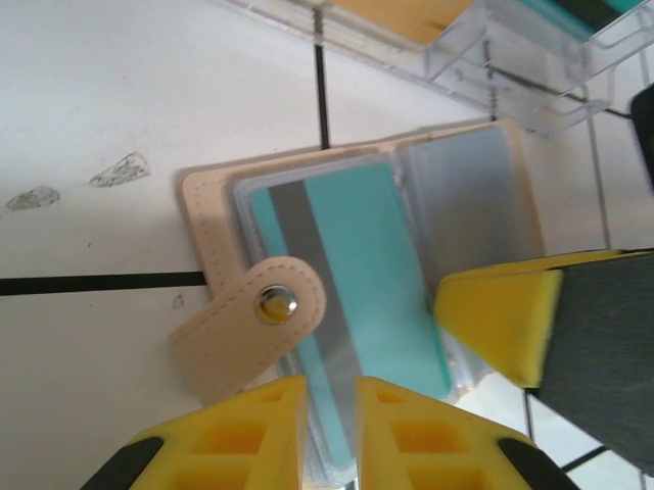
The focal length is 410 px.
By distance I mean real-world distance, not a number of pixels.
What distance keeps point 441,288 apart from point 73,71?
4.96 inches

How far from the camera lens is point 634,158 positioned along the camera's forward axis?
0.28 m

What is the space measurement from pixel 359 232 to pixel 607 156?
0.22 metres

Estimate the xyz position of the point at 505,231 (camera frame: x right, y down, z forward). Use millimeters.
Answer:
(84, -8, 187)

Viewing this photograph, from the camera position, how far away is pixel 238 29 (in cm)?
13.1

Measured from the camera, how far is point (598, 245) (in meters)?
0.24

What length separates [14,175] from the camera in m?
0.10

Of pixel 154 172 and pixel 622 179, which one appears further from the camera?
pixel 622 179

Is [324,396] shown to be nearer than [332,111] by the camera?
Yes

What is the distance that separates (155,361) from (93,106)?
69mm

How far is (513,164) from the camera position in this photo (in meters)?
0.20

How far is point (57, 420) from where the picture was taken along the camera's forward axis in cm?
9.3

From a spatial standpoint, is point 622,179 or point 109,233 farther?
point 622,179

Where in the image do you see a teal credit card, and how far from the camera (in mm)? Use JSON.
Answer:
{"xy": [358, 255], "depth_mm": 134}

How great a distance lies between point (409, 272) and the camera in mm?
144

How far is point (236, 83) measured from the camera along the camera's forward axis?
128 mm

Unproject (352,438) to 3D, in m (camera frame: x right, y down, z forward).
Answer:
(0.008, 0.058, 0.123)

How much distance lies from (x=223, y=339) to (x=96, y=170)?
5.5 cm
